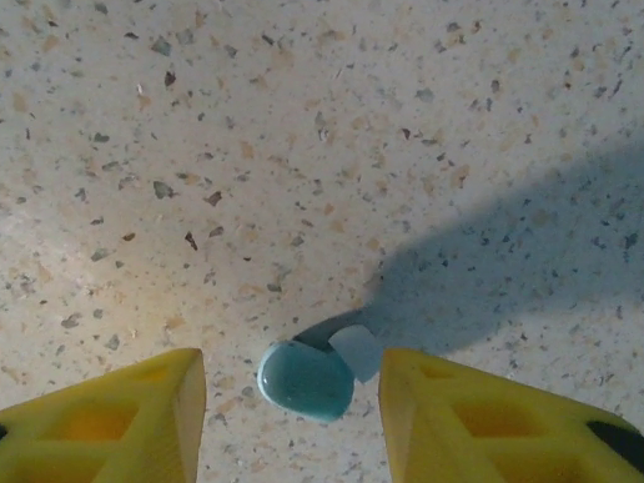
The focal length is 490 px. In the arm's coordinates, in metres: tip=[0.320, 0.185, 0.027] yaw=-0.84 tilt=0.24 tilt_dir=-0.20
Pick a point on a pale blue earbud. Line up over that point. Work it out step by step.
Pale blue earbud: pixel (307, 380)
Where the gripper would land: (279, 329)
Gap right in the picture ≈ 0.005 m
Gap up in the picture ≈ -0.008 m
Picture right, in the arm's axes = (cos(yaw), sin(yaw)) = (cos(-0.84), sin(-0.84)) = (0.667, -0.745)
Picture up, in the arm's axes = (-sin(yaw), cos(yaw)) = (0.745, 0.667)
Move = gap right * picture right + gap up * picture up = 0.005 * (0.667, -0.745) + (-0.008) * (0.745, 0.667) = (-0.003, -0.009) m
Target = tip + move = (0.320, 0.185) + (-0.003, -0.009) = (0.317, 0.176) m
Distance to move = sqrt((-0.003)^2 + (-0.009)^2) = 0.009 m
Lined up before the move (within 0.02 m)? 0.009 < 0.02, so yes
